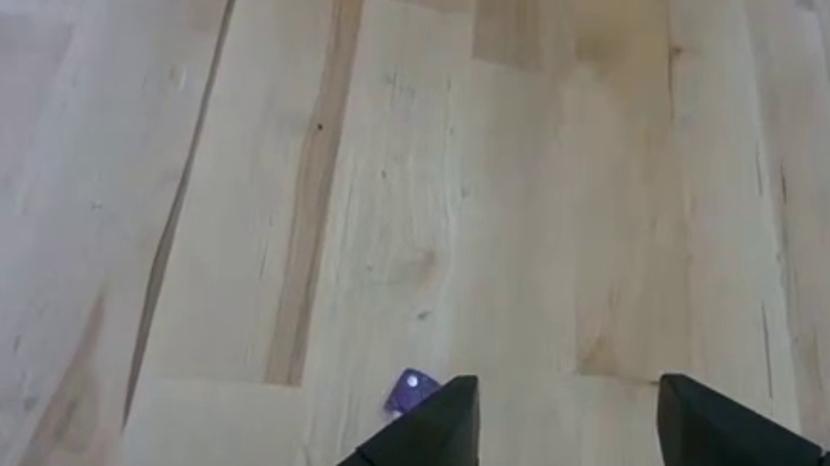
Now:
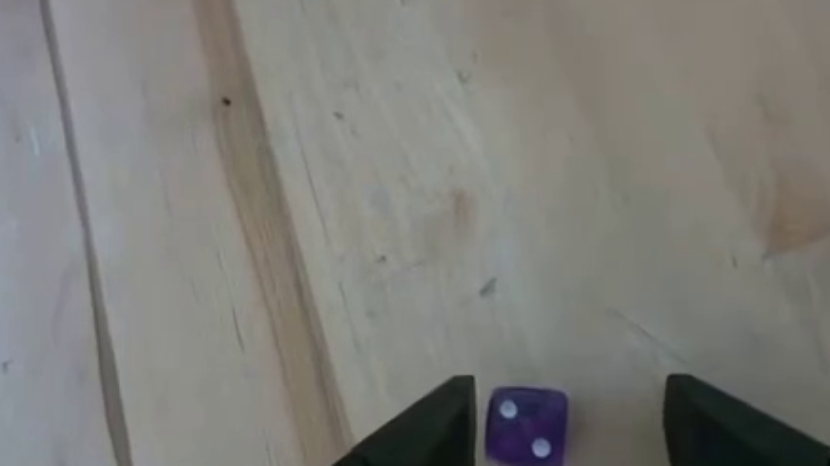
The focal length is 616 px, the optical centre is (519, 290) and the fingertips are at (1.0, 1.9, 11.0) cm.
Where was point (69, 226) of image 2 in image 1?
[181, 147]
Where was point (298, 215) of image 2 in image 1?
[332, 220]
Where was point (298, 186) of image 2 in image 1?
[339, 203]
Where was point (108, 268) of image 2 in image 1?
[195, 187]
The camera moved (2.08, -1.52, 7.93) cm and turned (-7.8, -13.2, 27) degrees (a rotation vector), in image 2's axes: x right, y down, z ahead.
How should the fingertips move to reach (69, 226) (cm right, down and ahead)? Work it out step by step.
Match in image 1: (181, 147)
Lens distortion: small
Without the rotation = (181, 147) rotated by (7.8, 13.2, -27) degrees = (295, 205)
Shift in x = 295 - 69 = 226 px
Pixels from centre = 295 - 519 = -224 px
Depth = (focal length * move right - pixels from centre * move ahead) / shift = (616 * 2.08 - (-224) * 7.93) / 226 = (1281.28 - (-1776.32)) / 226 = 3057.6 / 226 = 13.5 cm
Right of the camera = (x - centre x) * depth / focal length = (69 - 519) * 13.5 / 616 = -9.9 cm
Down from the camera = (y - centre y) * depth / focal length = (226 - 290) * 13.5 / 616 = -1.4 cm
From the fingertips = (right, down, depth) - fingertips = (-9.9, -1.4, 13.5) - (1.0, 1.9, 11.0) = (-10.9, -3.3, 2.5) cm
Between the fingers? no
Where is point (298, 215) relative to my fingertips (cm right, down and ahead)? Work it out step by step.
Match in image 1: (332, 220)
Lens distortion: small
Without the rotation = (332, 220) rotated by (7.8, 13.2, -27) degrees = (443, 200)
Shift in x = 443 - 298 = 145 px
Pixels from centre = 443 - 519 = -76 px
Depth = (focal length * move right - pixels from centre * move ahead) / shift = (616 * 2.08 - (-76) * 7.93) / 145 = (1281.28 - (-602.68)) / 145 = 1883.96 / 145 = 13.0 cm
Right of the camera = (x - centre x) * depth / focal length = (298 - 519) * 13.0 / 616 = -4.7 cm
Down from the camera = (y - centre y) * depth / focal length = (215 - 290) * 13.0 / 616 = -1.6 cm
From the fingertips = (right, down, depth) - fingertips = (-4.7, -1.6, 13.0) - (1.0, 1.9, 11.0) = (-5.7, -3.5, 2.0) cm
Between the fingers? no
